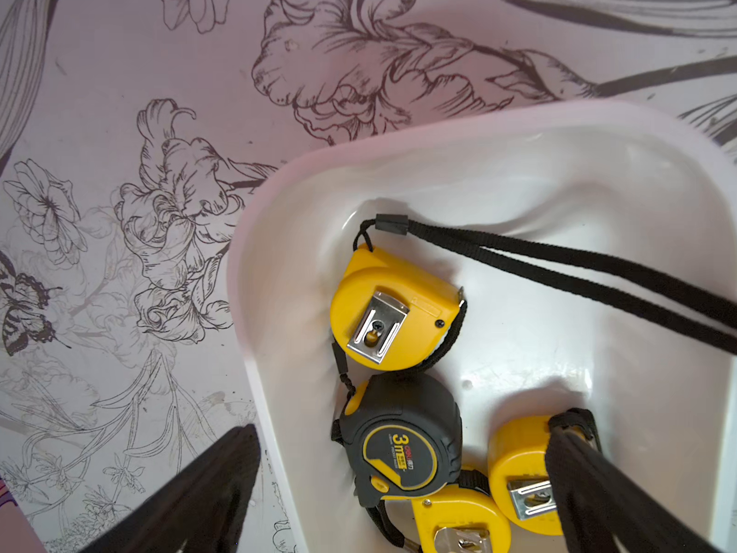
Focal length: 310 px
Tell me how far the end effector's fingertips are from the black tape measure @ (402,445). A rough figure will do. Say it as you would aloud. seven centimetres
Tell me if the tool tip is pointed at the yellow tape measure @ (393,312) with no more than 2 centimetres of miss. yes
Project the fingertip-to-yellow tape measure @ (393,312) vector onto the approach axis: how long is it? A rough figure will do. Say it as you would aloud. six centimetres
